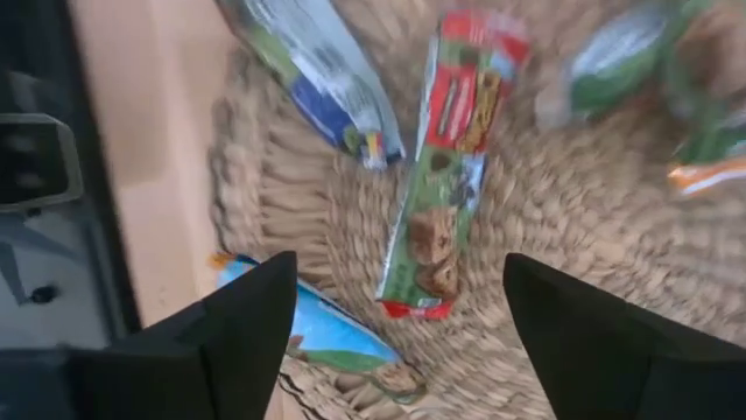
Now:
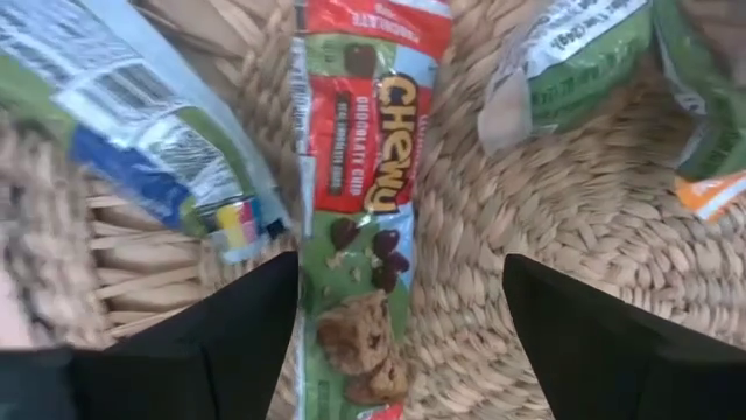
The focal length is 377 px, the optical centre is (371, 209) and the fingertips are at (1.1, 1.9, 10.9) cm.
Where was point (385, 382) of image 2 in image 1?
[443, 278]
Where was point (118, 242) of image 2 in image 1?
[280, 158]
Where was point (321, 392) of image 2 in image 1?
[399, 274]
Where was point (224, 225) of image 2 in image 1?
[368, 144]
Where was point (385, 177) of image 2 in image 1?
[470, 135]
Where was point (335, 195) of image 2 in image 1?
[439, 137]
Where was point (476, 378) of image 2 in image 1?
[505, 301]
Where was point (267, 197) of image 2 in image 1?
[393, 135]
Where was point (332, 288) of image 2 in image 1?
[424, 198]
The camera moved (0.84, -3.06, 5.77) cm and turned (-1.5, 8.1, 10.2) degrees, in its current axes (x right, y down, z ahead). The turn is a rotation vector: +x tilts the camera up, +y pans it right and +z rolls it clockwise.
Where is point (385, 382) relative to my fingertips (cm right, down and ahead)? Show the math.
Same point in image 1: (443, 278)
Lens distortion: small
Corrected for the turn = (443, 278) rotated by (1.5, -8.1, -10.2) degrees = (399, 258)
Parallax in y = 258 - 382 = -124 px
Pixels from centre = 258 - 209 = 49 px
Depth = (focal length × move down - pixels from centre × move ahead) / parallax = (377 × (-3.06) - 49 × 5.77) / (-124) = (-1153.62 - 282.73) / (-124) = -1436.35 / (-124) = 11.6 cm
Right of the camera = (x - centre x) × depth / focal length = (385 - 371) × 11.6 / 377 = 0.4 cm
Down from the camera = (y - centre y) × depth / focal length = (382 - 209) × 11.6 / 377 = 5.3 cm
From the fingertips = (right, down, depth) - fingertips = (0.4, 5.3, 11.6) - (1.1, 1.9, 10.9) = (-0.7, 3.4, 0.7) cm
Between the fingers? no
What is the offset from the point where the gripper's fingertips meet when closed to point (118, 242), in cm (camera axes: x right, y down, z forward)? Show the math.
Same point in image 1: (280, 158)
Lens distortion: small
Corrected for the turn = (280, 158) rotated by (1.5, -8.1, -10.2) degrees = (212, 168)
Parallax in x = 212 - 118 = 94 px
Pixels from centre = 212 - 371 = -159 px
Depth = (focal length × move right - pixels from centre × move ahead) / parallax = (377 × 0.84 - (-159) × 5.77) / 94 = (316.68 - (-917.43)) / 94 = 1234.11 / 94 = 13.1 cm
Right of the camera = (x - centre x) × depth / focal length = (118 - 371) × 13.1 / 377 = -8.8 cm
Down from the camera = (y - centre y) × depth / focal length = (242 - 209) × 13.1 / 377 = 1.1 cm
From the fingertips = (right, down, depth) - fingertips = (-8.8, 1.1, 13.1) - (1.1, 1.9, 10.9) = (-9.9, -0.8, 2.2) cm
Between the fingers? no
